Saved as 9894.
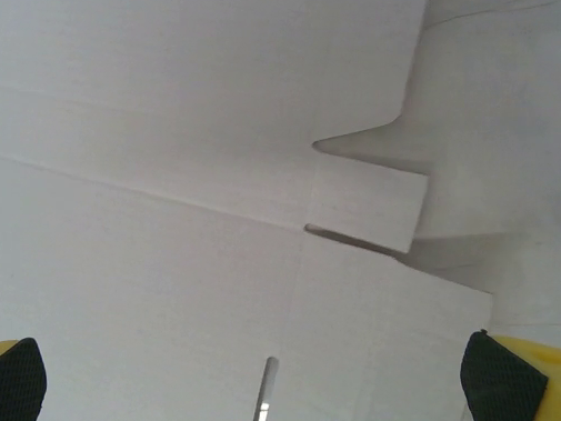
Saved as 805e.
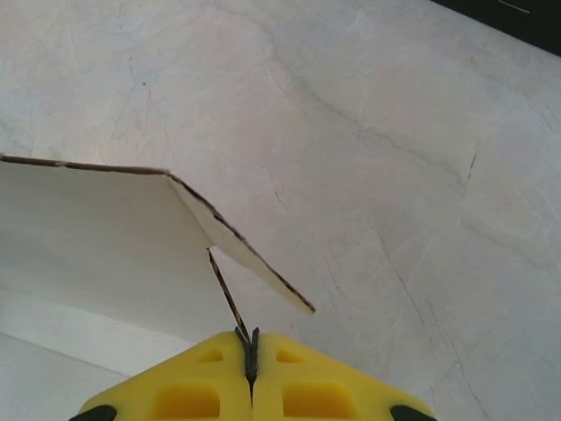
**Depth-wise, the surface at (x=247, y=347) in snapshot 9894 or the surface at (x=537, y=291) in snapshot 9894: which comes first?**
The surface at (x=537, y=291) in snapshot 9894.

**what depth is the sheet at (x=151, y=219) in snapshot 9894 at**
159 mm.

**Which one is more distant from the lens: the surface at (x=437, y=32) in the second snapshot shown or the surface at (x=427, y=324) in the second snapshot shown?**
The surface at (x=437, y=32) in the second snapshot shown.

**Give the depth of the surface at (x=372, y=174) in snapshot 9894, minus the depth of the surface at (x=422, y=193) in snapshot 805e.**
-116 mm.

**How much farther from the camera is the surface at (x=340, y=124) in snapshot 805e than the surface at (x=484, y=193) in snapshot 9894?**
160 mm.

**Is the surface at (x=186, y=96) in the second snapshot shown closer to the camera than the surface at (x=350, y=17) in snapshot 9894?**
No.

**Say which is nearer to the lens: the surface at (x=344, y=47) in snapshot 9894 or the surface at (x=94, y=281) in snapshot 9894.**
The surface at (x=344, y=47) in snapshot 9894.

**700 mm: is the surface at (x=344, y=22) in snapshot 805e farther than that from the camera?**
No.

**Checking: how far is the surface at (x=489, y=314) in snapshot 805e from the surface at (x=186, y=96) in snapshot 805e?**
249 mm.

